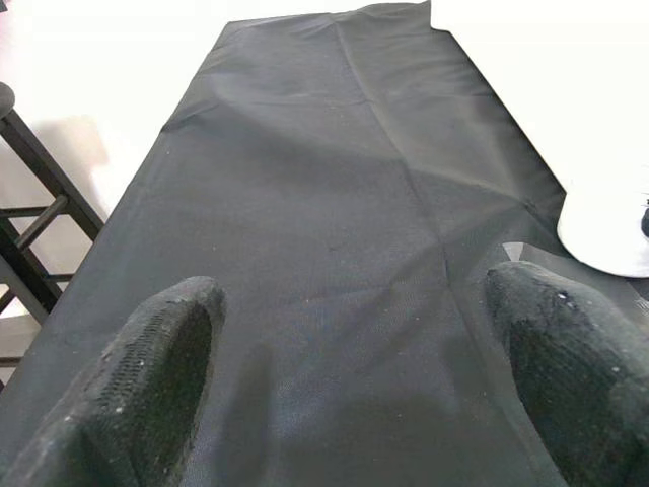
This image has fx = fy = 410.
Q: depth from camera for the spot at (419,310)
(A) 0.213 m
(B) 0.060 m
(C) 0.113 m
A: (A)
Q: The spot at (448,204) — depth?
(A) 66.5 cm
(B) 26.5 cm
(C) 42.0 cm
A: (B)
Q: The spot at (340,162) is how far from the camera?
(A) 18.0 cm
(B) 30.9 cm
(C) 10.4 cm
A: (B)
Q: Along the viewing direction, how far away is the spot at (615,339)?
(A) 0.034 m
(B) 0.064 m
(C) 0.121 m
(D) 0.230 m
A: (B)
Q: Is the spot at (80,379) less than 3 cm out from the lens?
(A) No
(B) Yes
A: (A)
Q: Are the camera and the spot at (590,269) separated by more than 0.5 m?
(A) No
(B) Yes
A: (A)
